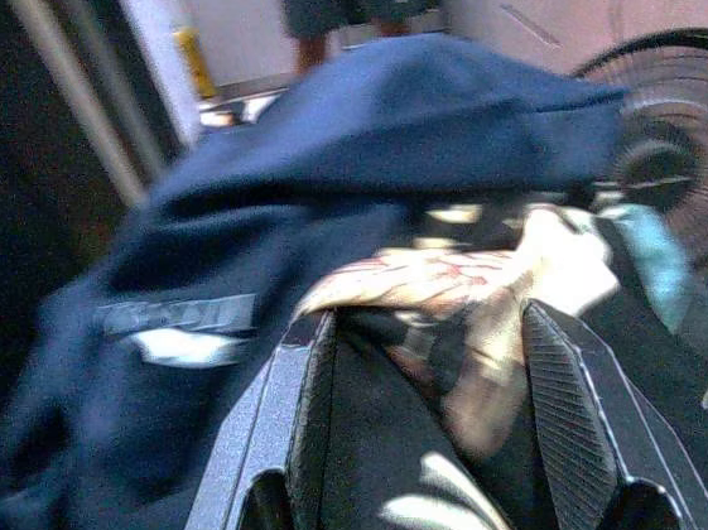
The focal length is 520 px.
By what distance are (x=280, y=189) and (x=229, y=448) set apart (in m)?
0.075

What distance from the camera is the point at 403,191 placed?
134 mm

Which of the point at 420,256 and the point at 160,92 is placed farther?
the point at 160,92

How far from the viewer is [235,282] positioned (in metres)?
0.135

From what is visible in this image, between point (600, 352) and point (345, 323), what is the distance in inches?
1.97

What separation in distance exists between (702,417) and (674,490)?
0.060 meters

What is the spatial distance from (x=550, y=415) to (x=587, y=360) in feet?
0.045

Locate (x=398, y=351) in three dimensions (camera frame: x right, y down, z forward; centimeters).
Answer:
(0.9, 1.8, 10.8)

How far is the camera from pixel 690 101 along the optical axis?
0.577m

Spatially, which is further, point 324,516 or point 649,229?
point 649,229

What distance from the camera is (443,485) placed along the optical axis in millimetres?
88

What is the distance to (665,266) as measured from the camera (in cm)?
15.0

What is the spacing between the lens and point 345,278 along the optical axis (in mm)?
112

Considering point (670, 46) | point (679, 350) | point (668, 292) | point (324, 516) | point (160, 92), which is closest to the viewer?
point (324, 516)

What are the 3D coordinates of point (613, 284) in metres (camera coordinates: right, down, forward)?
(0.064, 0.005, 0.123)

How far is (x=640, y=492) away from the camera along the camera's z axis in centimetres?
6.6

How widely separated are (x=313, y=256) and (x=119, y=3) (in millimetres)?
958

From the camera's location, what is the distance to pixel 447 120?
15.1cm

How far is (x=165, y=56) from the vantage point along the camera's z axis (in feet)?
3.122

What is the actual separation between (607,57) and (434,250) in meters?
0.588

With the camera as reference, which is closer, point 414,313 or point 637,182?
point 414,313

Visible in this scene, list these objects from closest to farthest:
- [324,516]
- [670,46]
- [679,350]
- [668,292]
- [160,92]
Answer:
1. [324,516]
2. [679,350]
3. [668,292]
4. [670,46]
5. [160,92]

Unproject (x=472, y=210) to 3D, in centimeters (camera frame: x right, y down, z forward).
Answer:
(3.3, -1.5, 14.1)
